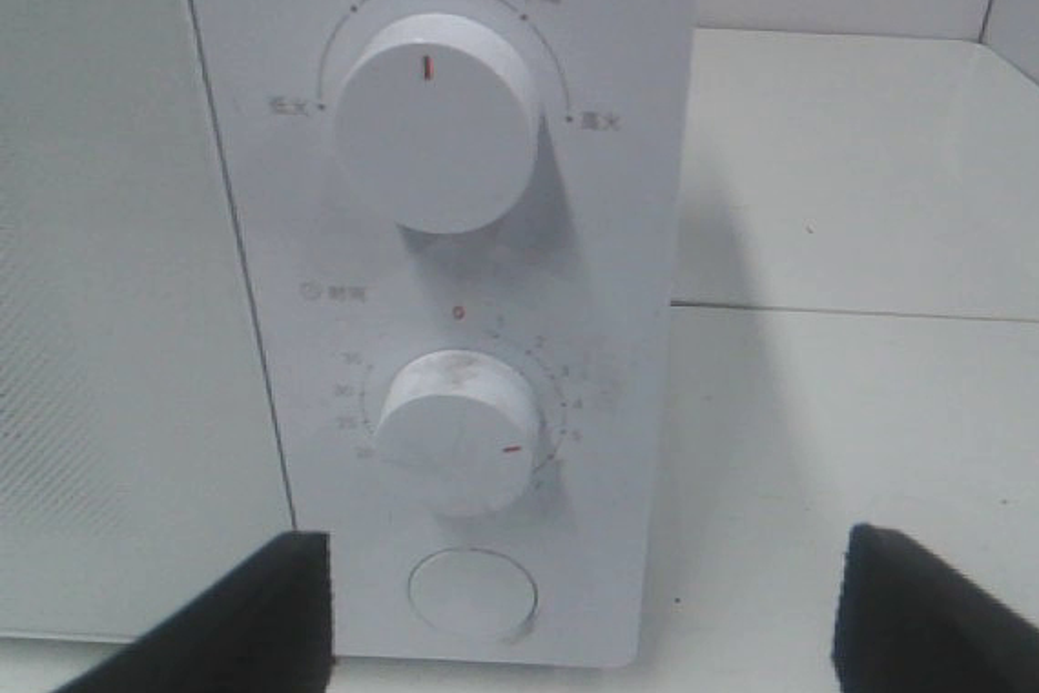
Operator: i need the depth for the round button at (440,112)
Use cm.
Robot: 16.2 cm
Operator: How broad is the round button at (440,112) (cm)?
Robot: 3.6 cm
